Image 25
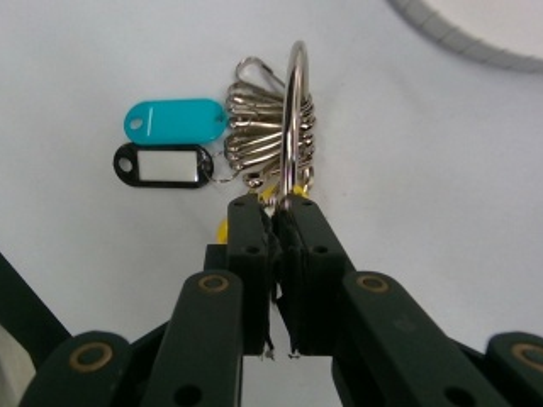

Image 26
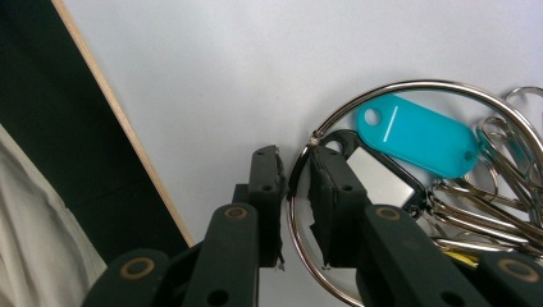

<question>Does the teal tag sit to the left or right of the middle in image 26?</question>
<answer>right</answer>
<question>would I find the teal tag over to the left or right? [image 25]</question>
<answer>left</answer>
